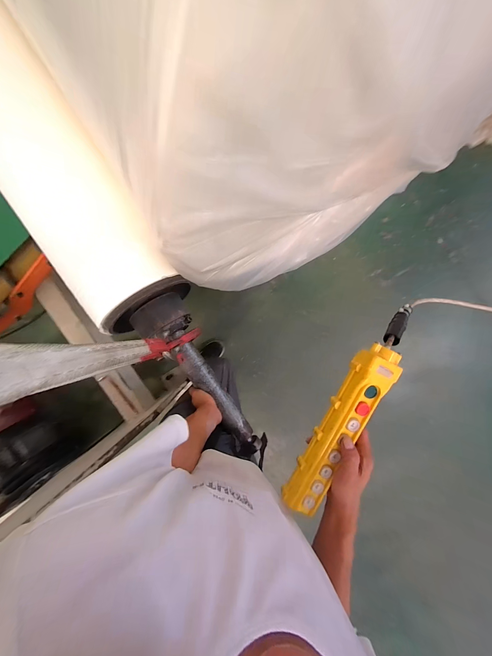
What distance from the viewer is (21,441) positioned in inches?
46.34

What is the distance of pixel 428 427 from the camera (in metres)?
1.644

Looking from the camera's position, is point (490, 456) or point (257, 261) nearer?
point (257, 261)

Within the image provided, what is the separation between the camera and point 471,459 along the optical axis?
1375 mm

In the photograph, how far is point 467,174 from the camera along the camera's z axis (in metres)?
1.394

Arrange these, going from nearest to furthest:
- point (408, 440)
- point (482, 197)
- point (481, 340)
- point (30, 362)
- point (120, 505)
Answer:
point (120, 505)
point (30, 362)
point (481, 340)
point (482, 197)
point (408, 440)

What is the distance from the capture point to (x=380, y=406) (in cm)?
200.2

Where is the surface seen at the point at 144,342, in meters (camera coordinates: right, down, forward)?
(-0.167, 0.025, 0.408)

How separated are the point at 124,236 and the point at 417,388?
198.7 cm

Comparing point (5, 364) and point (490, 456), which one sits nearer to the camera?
point (5, 364)

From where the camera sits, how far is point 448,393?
1.516 m

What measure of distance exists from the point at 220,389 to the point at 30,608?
580mm

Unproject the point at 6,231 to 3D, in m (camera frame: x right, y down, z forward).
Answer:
(-1.256, -0.505, 1.300)

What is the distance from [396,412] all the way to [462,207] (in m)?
1.421

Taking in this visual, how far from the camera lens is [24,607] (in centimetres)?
10.9

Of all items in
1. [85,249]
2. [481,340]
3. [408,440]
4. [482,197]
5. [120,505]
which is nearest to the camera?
[120,505]

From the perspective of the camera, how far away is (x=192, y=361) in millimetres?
675

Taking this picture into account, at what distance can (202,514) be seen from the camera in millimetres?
222

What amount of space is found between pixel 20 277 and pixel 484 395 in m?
2.287

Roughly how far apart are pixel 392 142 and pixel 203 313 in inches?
42.79

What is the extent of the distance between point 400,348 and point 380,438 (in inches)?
30.41

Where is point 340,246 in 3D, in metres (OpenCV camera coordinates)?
(0.573, -0.491, 1.499)

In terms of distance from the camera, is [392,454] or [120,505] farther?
[392,454]
